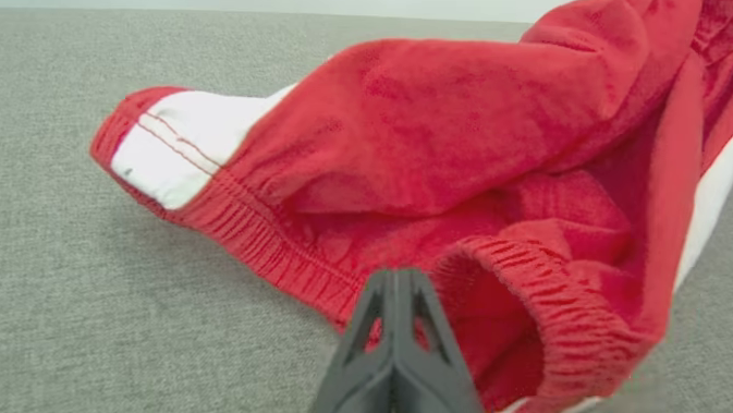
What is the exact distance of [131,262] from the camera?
0.170 meters

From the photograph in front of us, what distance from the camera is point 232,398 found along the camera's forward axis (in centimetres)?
14.2

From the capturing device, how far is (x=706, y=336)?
0.619 feet

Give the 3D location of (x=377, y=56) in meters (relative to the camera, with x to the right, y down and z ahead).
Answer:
(0.003, -0.046, 0.166)

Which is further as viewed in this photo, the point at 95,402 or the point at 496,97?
the point at 496,97

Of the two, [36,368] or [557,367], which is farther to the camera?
[36,368]

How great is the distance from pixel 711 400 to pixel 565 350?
0.324ft

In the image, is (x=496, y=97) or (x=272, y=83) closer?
(x=496, y=97)

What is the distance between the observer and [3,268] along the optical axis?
0.161m

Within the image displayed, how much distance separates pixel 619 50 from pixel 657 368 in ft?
0.368

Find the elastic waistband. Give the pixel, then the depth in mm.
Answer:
(560,336), 113 mm

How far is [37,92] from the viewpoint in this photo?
24.0 cm

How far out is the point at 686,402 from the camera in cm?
16.8

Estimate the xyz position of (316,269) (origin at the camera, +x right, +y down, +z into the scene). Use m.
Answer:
(-0.016, 0.020, 0.168)

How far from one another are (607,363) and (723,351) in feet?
0.353

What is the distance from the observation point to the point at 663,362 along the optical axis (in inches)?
6.98

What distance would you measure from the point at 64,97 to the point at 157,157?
0.133 metres

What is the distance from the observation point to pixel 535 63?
6.78 inches
